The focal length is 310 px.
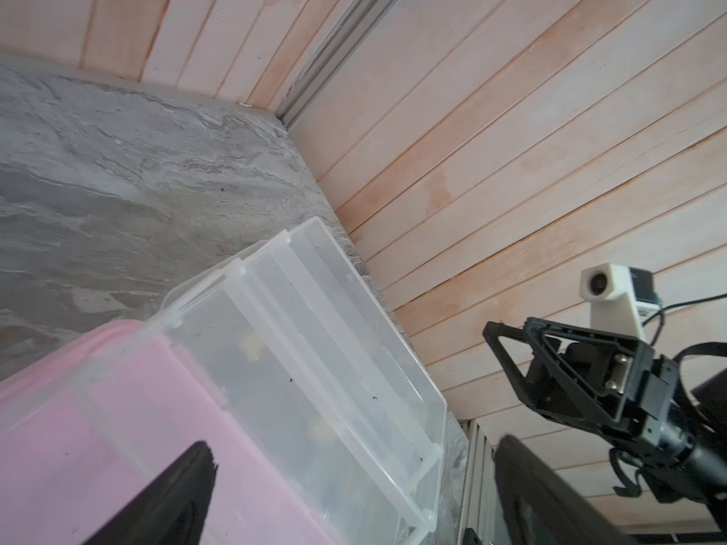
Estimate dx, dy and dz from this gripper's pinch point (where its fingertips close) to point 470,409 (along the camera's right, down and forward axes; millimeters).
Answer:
(240, 233, 590)

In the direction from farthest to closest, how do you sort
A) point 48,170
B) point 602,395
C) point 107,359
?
point 48,170 → point 602,395 → point 107,359

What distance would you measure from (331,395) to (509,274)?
48.5 centimetres

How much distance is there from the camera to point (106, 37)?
33.6cm

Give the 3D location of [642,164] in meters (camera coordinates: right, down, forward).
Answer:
(0.412, -0.149, 0.471)

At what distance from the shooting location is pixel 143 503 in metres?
0.066

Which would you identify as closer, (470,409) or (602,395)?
(602,395)

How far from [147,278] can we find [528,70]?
0.584 metres

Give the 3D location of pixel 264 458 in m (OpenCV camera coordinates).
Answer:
(-0.068, 0.119, 0.203)

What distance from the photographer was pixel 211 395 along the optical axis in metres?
0.202

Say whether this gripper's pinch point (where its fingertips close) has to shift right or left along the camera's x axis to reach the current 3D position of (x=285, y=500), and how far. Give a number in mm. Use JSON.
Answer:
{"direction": "left", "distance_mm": 49}

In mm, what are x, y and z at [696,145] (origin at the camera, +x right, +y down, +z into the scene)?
(461, -165, 444)

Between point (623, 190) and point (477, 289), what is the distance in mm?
261

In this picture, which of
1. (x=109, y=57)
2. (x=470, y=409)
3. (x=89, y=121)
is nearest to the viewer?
(x=89, y=121)

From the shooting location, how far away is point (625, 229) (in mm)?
498

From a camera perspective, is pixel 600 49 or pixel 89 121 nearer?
pixel 89 121

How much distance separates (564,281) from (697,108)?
0.269m

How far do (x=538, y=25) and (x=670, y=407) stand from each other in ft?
1.636

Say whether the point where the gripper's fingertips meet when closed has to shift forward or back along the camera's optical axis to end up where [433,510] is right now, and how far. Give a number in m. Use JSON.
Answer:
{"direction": "forward", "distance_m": 0.143}

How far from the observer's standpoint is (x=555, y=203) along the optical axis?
0.524 m

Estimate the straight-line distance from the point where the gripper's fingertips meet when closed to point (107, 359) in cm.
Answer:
13.7

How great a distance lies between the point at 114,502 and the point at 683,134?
735mm

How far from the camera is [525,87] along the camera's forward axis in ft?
1.634

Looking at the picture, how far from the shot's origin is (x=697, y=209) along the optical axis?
460mm

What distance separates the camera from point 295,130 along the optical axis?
66.0 cm

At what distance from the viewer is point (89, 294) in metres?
0.236
